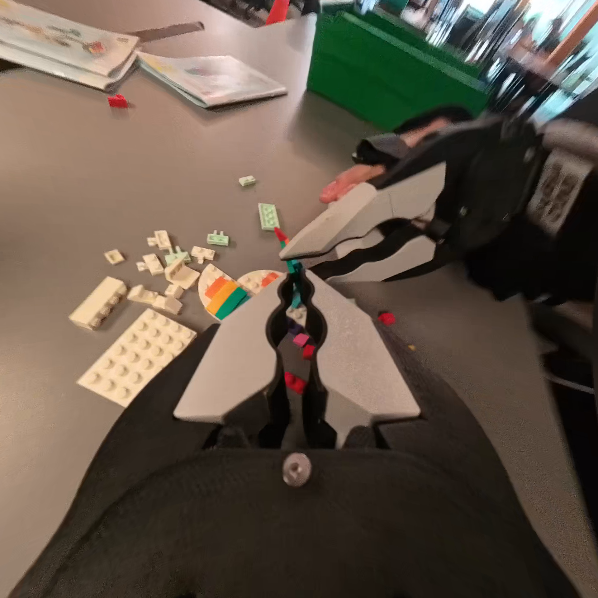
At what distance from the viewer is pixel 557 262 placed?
0.218 meters

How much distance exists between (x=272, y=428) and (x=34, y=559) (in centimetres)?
10.4

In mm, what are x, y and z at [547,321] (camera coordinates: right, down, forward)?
(470, 43, 475)

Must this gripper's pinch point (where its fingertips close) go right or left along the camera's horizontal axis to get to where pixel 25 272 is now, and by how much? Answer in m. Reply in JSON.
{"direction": "left", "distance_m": 0.167}

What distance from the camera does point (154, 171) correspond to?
23.0 centimetres

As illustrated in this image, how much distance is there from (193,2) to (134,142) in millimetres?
540

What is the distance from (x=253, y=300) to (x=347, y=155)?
0.333 meters

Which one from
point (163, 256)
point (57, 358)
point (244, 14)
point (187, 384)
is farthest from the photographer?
point (244, 14)

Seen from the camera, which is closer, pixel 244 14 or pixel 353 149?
pixel 353 149

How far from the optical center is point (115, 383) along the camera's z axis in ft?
0.412

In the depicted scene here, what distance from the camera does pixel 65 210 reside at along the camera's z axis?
183 mm

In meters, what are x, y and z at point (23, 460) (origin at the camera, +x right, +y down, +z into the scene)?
(-0.123, 0.072, 0.112)

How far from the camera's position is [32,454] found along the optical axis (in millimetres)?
114

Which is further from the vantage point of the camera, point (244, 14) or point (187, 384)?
point (244, 14)

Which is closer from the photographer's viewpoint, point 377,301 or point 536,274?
point 377,301

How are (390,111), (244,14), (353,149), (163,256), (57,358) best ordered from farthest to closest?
(244,14)
(390,111)
(353,149)
(163,256)
(57,358)

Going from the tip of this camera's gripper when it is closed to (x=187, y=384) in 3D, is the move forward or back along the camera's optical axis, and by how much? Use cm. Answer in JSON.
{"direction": "back", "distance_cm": 8.1}

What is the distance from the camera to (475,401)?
0.193 meters

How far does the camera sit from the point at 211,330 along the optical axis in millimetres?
91

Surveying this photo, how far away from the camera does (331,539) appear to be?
42mm

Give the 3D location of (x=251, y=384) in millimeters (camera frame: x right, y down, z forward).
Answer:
(-14, 24, 72)

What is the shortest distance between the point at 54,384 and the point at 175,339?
60 mm

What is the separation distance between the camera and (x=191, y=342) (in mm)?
147

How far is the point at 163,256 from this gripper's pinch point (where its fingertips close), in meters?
0.107

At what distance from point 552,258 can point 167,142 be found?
0.379 m

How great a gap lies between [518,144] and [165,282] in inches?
8.98

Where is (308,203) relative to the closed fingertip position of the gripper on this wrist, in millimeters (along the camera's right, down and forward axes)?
(10, -88, 119)
